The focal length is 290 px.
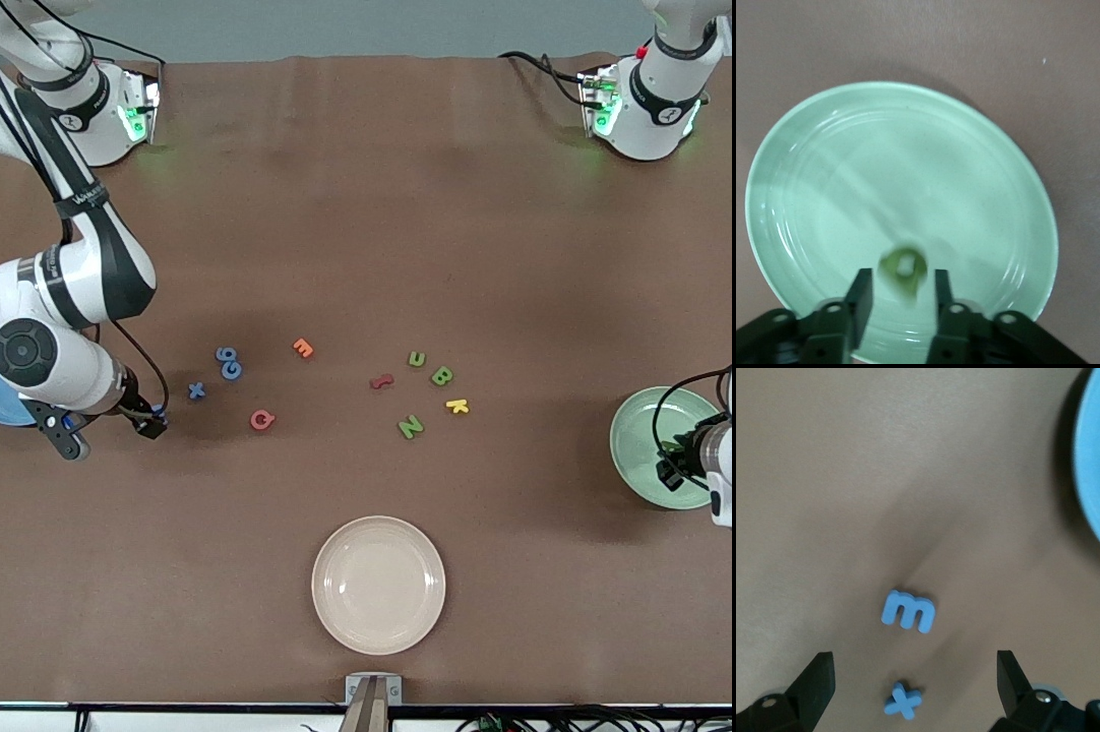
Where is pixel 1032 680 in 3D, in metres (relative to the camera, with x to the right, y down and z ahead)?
(0.096, 0.109, 0.237)

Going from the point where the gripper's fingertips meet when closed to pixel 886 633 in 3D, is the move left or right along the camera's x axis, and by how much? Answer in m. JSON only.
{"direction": "left", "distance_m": 0.022}

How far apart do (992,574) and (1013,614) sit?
0.123ft

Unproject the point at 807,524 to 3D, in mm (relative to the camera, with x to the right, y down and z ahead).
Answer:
(-74, -17, 203)

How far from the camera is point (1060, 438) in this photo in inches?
7.85

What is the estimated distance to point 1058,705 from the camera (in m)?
0.10

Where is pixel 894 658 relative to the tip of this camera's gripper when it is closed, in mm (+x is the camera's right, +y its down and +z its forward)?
(-17, 22, 62)

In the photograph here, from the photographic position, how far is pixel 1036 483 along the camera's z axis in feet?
0.67

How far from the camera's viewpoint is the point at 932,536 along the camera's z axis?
209mm

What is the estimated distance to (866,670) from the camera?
0.23 meters

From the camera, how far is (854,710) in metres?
0.23

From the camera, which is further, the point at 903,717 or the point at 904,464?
the point at 903,717

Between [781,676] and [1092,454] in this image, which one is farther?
[781,676]

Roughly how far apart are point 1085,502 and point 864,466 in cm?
14.9

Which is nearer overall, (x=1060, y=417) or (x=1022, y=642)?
(x=1060, y=417)

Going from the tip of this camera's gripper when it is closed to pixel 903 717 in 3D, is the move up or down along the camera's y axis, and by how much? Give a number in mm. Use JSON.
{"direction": "down", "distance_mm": 76}

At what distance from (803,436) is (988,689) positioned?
9.15 inches

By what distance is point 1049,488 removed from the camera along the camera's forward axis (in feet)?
0.68

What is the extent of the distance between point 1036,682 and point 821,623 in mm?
180

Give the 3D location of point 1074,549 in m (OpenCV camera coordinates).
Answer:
(0.119, 0.000, 0.216)

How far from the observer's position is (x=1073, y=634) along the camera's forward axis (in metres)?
0.23

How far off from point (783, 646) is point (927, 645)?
0.11 metres

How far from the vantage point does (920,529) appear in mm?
208

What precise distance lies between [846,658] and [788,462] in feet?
0.47

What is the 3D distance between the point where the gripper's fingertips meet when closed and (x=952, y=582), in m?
0.07
